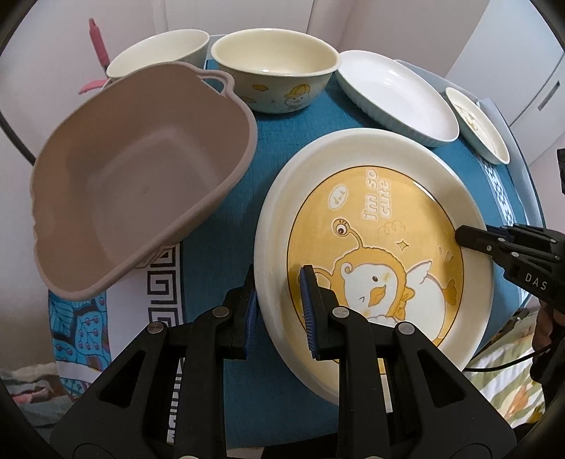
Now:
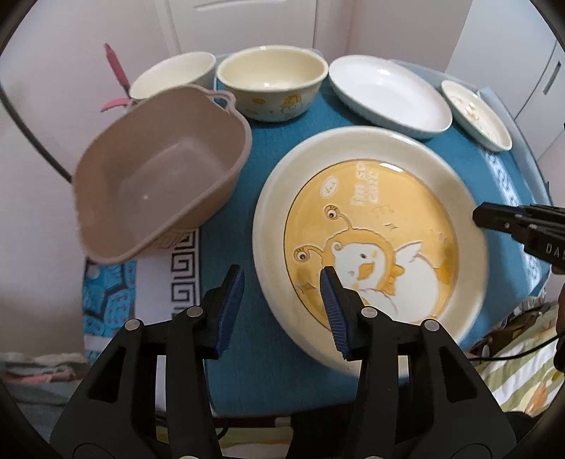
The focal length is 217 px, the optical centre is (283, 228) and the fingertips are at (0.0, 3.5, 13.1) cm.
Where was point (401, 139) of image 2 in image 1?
[414, 146]
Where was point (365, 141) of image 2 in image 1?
[377, 145]
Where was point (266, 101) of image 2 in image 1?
[270, 88]
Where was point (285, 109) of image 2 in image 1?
[290, 101]
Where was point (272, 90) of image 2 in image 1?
[279, 75]
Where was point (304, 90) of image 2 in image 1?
[315, 80]
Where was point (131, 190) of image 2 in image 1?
[99, 191]
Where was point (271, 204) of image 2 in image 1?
[277, 215]
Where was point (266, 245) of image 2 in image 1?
[269, 265]
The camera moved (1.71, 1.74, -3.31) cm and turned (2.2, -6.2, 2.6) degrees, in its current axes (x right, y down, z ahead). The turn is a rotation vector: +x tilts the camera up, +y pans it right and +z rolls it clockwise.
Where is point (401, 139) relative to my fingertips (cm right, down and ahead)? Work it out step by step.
Match in image 1: (414, 146)
Lens distortion: too large to triangulate
Depth ~ 18.5 cm
Right of the camera ~ 12.1 cm
Down from the camera ~ -9.2 cm
From the fingertips = (right, down, depth) - fingertips = (12.1, -9.2, 18.5) - (0.0, 3.5, 13.1) = (12.1, -12.7, 5.4) cm
Between the fingers? no
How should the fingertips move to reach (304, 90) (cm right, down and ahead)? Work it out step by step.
Match in image 1: (315, 80)
Lens distortion: significant, but it mostly cancels in the depth
Without the rotation = (315, 80) rotated by (-2.2, 6.2, -2.6) degrees = (332, 87)
Shift in x = 332 - 304 = 28 px
Pixels from centre = 332 - 283 = 49 px
Depth = (focal length * move right - pixels from centre * move ahead) / shift = (217 * 1.71 - 49 * (-3.31)) / 28 = (371.07 - (-162.19)) / 28 = 533.26 / 28 = 19.0 cm
Right of the camera ~ 2.2 cm
Down from the camera ~ -14.3 cm
From the fingertips = (right, down, depth) - fingertips = (2.2, -14.3, 19.0) - (0.0, 3.5, 13.1) = (2.2, -17.8, 5.9) cm
Between the fingers? no
